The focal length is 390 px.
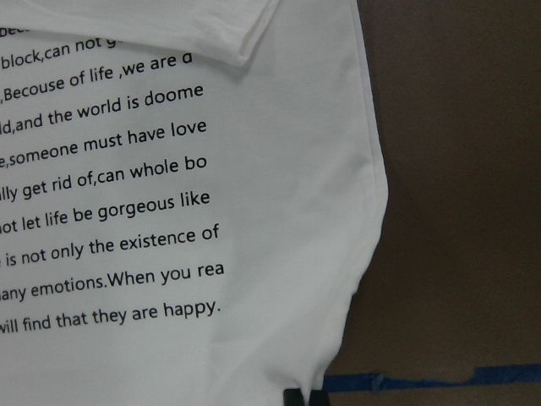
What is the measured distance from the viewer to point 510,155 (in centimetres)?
21.9

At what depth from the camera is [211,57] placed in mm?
243

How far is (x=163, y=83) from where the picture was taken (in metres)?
0.249

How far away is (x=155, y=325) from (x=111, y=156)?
4.37 inches

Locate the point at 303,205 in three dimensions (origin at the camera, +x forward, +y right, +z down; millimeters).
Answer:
(234, 19, 2)

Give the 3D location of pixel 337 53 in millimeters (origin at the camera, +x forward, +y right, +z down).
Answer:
(233, 39, -88)

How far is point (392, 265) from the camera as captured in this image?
22.7 cm

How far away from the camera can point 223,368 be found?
0.778 feet

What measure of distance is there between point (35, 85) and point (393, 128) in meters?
0.235

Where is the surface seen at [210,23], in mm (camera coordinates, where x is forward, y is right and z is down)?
(242, -38, -111)

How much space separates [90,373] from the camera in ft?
0.823

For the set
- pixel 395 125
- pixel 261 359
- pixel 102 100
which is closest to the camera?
pixel 261 359

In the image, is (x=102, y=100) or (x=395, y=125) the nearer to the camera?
(x=395, y=125)

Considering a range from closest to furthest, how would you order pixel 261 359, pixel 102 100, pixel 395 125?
pixel 261 359, pixel 395 125, pixel 102 100

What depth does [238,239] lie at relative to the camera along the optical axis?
239 mm

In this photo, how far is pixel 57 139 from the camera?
0.258m

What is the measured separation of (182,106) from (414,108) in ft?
0.463

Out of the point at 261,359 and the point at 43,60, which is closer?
the point at 261,359

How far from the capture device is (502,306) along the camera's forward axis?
21.7cm

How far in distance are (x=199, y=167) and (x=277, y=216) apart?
2.27 inches

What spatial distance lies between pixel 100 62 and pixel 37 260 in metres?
0.137

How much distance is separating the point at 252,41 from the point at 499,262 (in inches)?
7.59
